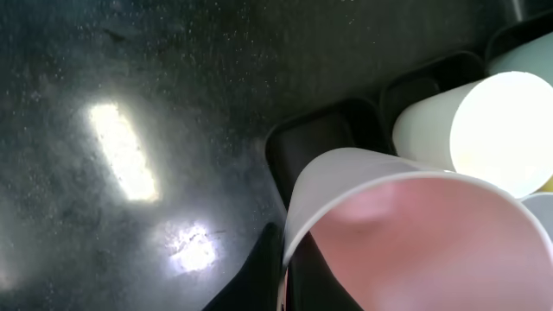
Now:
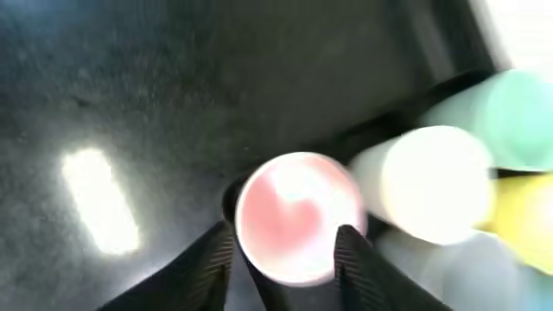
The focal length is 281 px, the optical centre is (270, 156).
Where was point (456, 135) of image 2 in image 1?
[537, 81]
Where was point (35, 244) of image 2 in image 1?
[78, 183]
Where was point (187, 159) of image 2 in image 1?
[226, 103]
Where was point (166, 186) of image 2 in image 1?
[204, 130]
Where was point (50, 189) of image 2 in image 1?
[89, 128]
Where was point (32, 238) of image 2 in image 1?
[74, 176]
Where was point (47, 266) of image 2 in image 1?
[91, 204]
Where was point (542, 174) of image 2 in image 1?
out of view
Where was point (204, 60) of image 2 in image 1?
out of view
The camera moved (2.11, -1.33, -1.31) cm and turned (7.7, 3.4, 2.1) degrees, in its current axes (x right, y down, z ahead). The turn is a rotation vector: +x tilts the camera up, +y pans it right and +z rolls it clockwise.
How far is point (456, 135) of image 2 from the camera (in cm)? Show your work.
Match in image 1: (537, 81)
Lens distortion: small
Corrected for the turn = (537, 81) rotated by (-7.7, -3.4, -2.1) degrees = (498, 114)
Parallax in x = 498 - 456 = 42 px
Pixels from centre = 498 - 270 = 228 px
Depth = (focal length * move right - pixels from centre * move ahead) / parallax = (281 * 2.11 - 228 * (-1.31)) / 42 = (592.91 - (-298.68)) / 42 = 891.59 / 42 = 21.2 cm
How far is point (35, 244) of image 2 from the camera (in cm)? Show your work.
Match in image 1: (78, 183)
Lens distortion: small
Corrected for the turn = (78, 183) rotated by (-7.7, -3.4, -2.1) degrees = (49, 232)
Parallax in x = 49 - 35 = 14 px
Pixels from centre = 49 - 270 = -221 px
Depth = (focal length * move right - pixels from centre * move ahead) / parallax = (281 * 2.11 - (-221) * (-1.31)) / 14 = (592.91 - 289.51) / 14 = 303.4 / 14 = 21.7 cm
